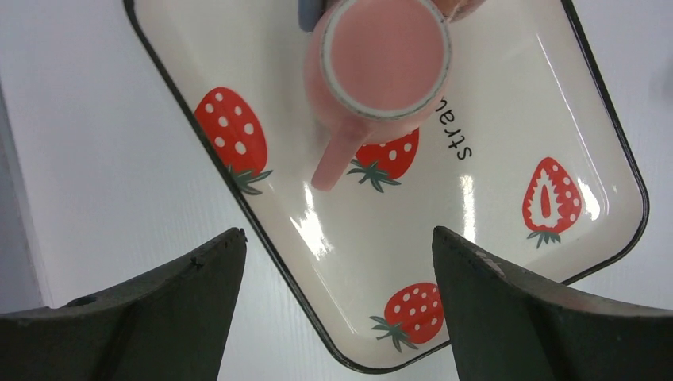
What lateral offset do the fingertips have to make up to be aligned with the strawberry tray near column 508, row 95? Answer in a sentence. -> The lateral offset of the strawberry tray near column 508, row 95 from the gripper fingertips is 12.4 cm right.
How far are the pincers' tips from the pink mug near column 386, row 59? Answer in a sentence. -> Measured at the fingertips, my distance to the pink mug near column 386, row 59 is 7.8 cm.
